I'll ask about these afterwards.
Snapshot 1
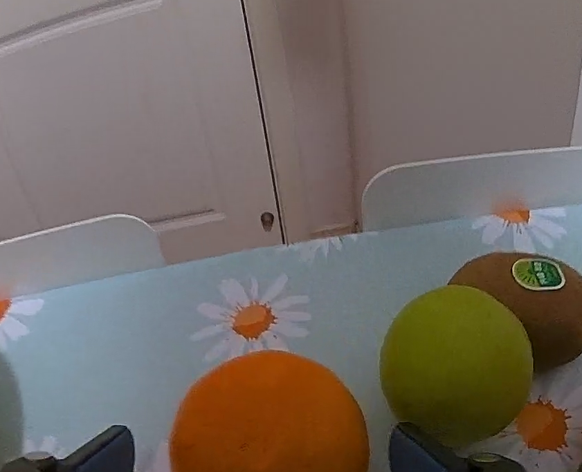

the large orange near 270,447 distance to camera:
0.131m
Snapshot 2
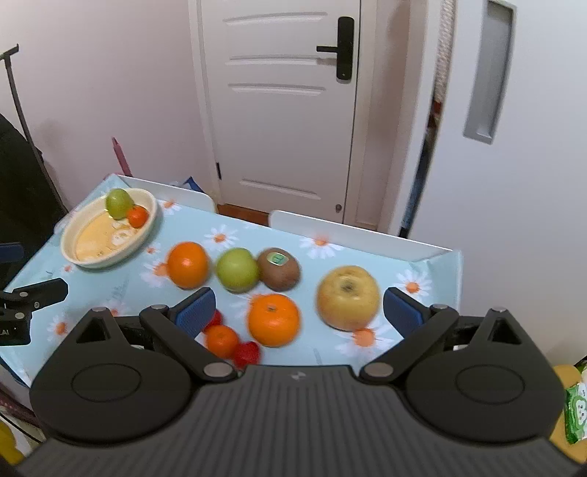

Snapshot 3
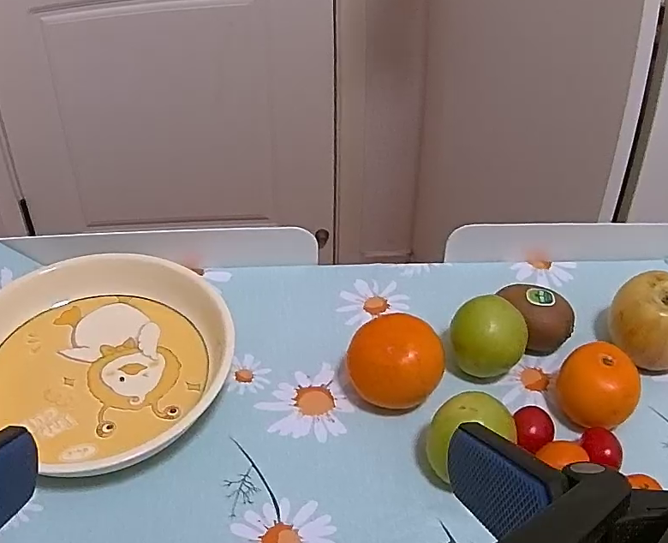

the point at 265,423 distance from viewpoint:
0.399m
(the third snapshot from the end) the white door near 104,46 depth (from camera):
1.008m
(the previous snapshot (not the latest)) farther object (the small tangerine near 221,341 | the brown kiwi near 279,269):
the brown kiwi
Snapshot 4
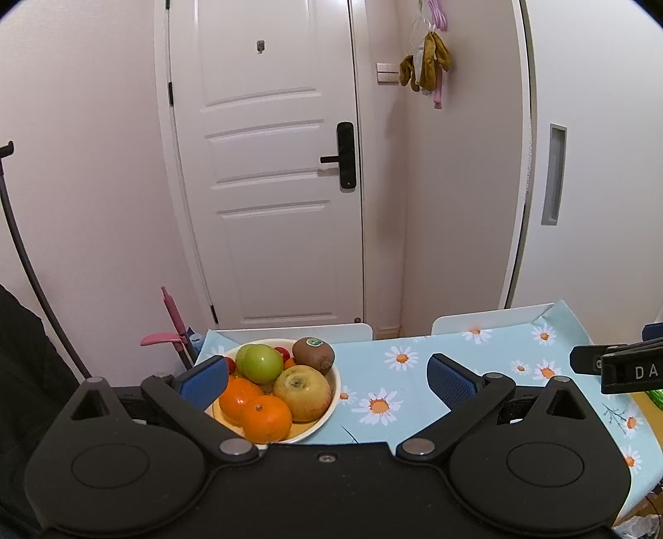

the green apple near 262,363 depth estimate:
0.375m
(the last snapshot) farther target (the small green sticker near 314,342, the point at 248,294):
the point at 248,294
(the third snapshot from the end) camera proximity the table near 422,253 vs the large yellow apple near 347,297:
the large yellow apple
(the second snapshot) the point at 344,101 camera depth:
1.092m
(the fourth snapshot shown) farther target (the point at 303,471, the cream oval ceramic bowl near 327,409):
the cream oval ceramic bowl near 327,409
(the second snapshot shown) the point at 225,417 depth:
0.041m
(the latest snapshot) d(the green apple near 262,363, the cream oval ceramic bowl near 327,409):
0.100m
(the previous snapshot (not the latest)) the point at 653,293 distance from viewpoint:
0.420m
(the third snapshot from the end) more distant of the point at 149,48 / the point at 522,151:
the point at 149,48
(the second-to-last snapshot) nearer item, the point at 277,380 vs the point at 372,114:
the point at 277,380
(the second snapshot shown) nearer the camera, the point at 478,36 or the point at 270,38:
the point at 478,36
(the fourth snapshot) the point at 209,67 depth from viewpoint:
0.975m
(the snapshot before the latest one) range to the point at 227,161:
1.446m
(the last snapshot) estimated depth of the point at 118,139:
0.790m
